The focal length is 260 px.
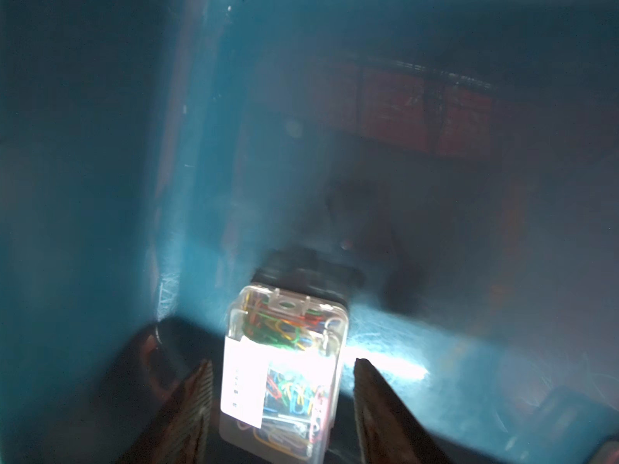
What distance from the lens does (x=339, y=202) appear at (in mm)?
119

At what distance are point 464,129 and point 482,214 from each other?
0.105 feet

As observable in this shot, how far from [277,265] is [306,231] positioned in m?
0.022

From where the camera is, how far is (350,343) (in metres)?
0.128

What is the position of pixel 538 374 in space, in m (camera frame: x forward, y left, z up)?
(0.117, -0.092, -0.054)

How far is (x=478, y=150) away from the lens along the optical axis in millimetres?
107

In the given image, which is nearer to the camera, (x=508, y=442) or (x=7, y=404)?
(x=7, y=404)

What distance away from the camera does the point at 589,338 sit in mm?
112

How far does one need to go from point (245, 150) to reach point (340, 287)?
0.246 feet

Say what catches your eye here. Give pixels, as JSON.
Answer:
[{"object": "storage box", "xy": [81, 161]}]

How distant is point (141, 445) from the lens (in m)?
0.058

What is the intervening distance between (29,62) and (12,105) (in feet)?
0.043

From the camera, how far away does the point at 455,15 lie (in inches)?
3.95

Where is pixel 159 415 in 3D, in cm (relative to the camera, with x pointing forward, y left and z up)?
(6.6, 4.0, -4.5)

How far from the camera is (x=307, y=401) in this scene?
108mm

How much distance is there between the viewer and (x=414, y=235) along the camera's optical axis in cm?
11.6
